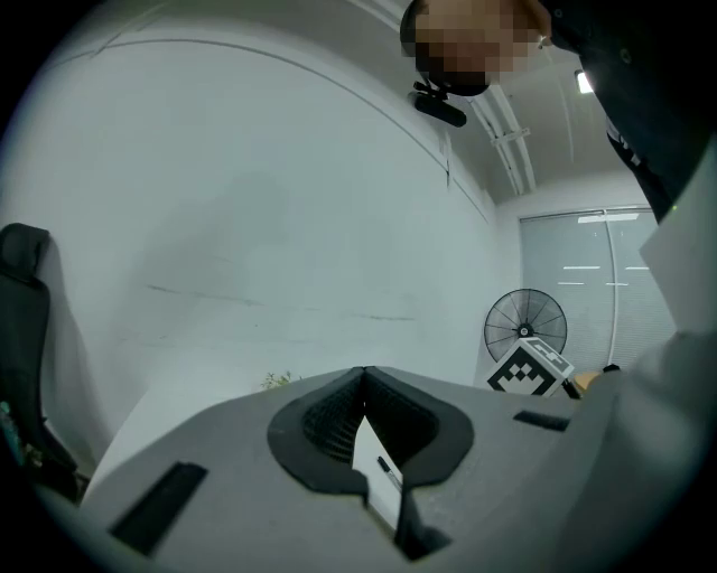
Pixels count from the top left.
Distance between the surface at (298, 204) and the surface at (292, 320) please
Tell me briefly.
roughly 38.5cm
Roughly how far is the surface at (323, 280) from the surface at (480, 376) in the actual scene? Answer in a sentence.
The distance is about 196.5cm.
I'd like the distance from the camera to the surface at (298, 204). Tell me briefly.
About 51.6cm.
